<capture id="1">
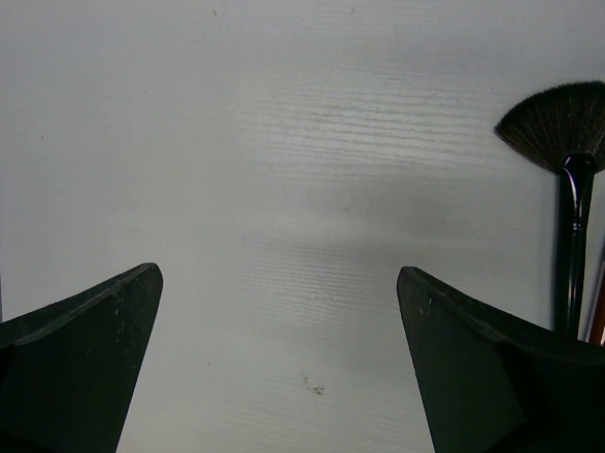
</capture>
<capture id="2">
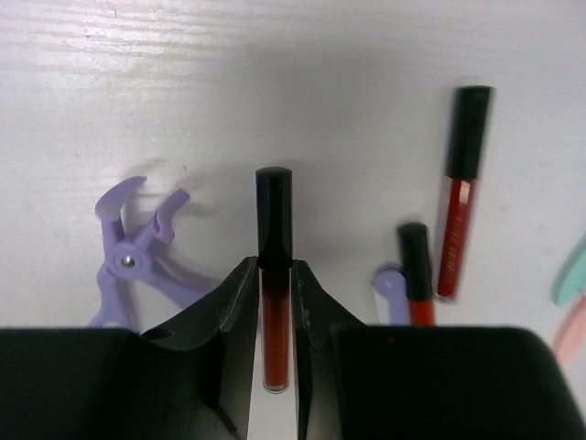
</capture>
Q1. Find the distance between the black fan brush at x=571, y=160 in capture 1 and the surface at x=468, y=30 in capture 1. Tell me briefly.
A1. approx 9.3 centimetres

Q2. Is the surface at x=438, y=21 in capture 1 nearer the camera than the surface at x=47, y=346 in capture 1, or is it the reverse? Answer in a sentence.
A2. The surface at x=47, y=346 in capture 1 is in front.

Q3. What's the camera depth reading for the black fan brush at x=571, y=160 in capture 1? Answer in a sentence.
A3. That's 22.3 centimetres.

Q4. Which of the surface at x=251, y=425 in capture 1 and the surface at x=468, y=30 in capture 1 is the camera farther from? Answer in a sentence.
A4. I'd go with the surface at x=251, y=425 in capture 1.

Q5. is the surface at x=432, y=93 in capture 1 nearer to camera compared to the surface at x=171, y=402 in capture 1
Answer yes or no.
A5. yes

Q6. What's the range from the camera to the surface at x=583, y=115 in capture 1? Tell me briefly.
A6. Maybe 21.9 centimetres.

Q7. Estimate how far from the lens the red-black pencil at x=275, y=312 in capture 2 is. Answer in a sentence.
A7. That's 14.5 centimetres.

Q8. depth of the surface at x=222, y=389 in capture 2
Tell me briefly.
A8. Close to 7.1 centimetres.

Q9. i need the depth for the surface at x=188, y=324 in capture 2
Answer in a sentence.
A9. It's roughly 7.9 centimetres from the lens.

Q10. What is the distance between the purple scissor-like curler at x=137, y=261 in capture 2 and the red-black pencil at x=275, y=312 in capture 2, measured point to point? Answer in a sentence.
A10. The distance is about 5.9 centimetres.

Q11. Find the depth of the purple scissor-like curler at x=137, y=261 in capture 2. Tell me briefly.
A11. 14.3 centimetres, roughly.

